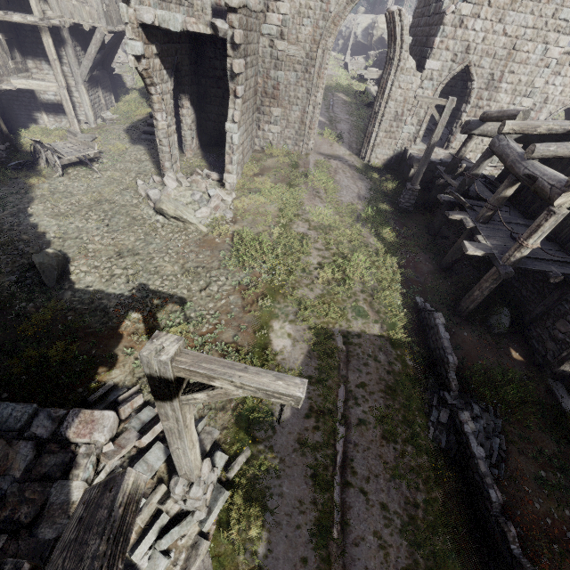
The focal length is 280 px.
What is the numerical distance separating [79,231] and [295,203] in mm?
8917

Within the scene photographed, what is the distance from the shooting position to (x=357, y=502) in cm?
585

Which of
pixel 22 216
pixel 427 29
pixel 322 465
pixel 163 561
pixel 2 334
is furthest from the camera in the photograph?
pixel 427 29

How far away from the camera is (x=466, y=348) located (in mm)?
9008

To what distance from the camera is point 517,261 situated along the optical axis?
809 cm

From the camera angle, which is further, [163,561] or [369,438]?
[369,438]

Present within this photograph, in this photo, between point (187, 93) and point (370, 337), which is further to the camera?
point (187, 93)

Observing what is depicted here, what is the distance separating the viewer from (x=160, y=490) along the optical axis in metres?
5.21

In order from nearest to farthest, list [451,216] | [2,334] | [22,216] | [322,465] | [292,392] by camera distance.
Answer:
[292,392] → [322,465] → [2,334] → [451,216] → [22,216]

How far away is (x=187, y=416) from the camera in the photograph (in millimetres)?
3484

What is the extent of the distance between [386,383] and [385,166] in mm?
14413

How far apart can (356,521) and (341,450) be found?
126cm

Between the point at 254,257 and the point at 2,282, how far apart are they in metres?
7.81

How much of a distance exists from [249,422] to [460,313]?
788 centimetres

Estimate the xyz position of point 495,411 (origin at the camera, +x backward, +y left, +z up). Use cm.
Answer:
(-766, -566, -341)

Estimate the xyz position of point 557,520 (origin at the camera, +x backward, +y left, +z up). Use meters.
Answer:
(-6.13, -5.85, -5.07)

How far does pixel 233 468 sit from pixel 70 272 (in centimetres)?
800

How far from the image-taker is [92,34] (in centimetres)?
1931

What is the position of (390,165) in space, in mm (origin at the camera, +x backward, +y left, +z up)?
(-17453, -6463, 7336)

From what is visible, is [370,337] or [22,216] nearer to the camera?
[370,337]

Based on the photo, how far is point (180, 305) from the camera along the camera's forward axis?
8883 millimetres

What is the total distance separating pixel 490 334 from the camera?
31.1 feet

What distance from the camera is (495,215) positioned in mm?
10406
